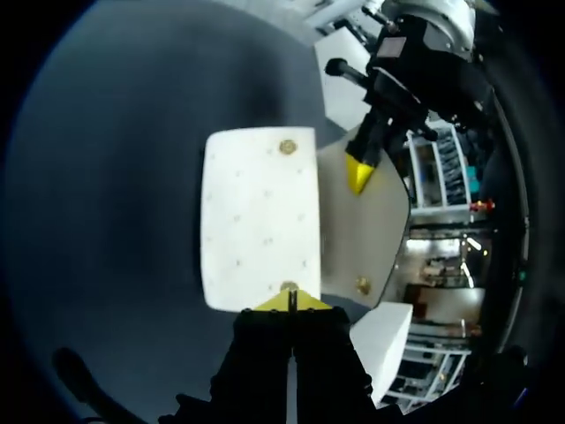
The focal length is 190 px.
Relative to the camera, the surface at (413, 353) sits at a depth of 213 cm.
Of the surface at (182, 84) and the surface at (414, 146), the more distant from the viewpoint is the surface at (414, 146).
The camera sees the surface at (450, 185) at a depth of 169 cm.
